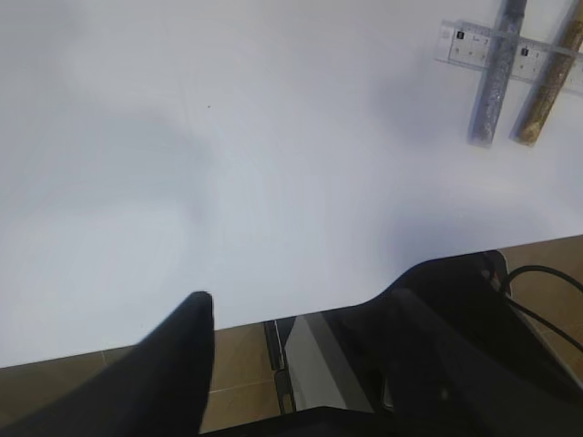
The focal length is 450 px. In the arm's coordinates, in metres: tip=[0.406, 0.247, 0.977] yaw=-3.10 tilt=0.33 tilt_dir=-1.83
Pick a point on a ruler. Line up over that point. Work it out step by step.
Ruler: at (465, 41)
Going straight down, the gripper lands at: (268, 231)
Gap right in the image ≈ 0.146 m
Gap up in the image ≈ 0.140 m
Image right, in the arm's axes = (cos(yaw), sin(yaw)) = (cos(-3.10), sin(-3.10)) = (-0.999, -0.042)
Image up, in the arm's axes = (-sin(yaw), cos(yaw)) = (0.042, -0.999)
Move = gap right · image right + gap up · image up = 0.146 · (-0.999, -0.042) + 0.140 · (0.042, -0.999) = (-0.140, -0.146) m
Target = tip + move = (0.406, 0.247) + (-0.140, -0.146) = (0.266, 0.101) m
Distance to move = √((-0.140)² + (-0.146)²) = 0.202 m
Lined up to begin with (within 0.02 m)? 0.202 ≥ 0.02, so no
